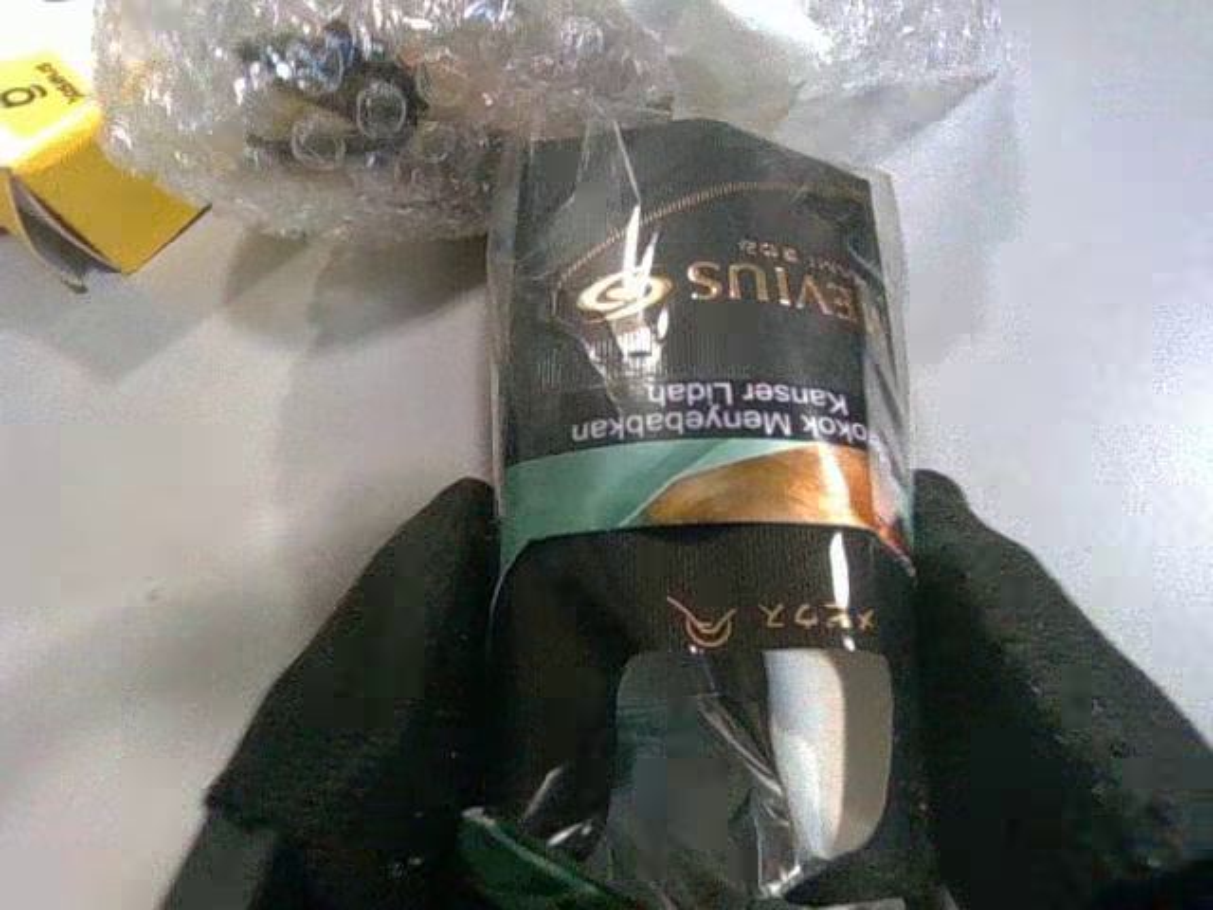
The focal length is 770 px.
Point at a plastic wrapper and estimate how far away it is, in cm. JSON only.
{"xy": [706, 687], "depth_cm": 6.8}
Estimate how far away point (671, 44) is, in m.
0.09
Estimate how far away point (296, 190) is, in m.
0.11
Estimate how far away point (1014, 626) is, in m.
0.07
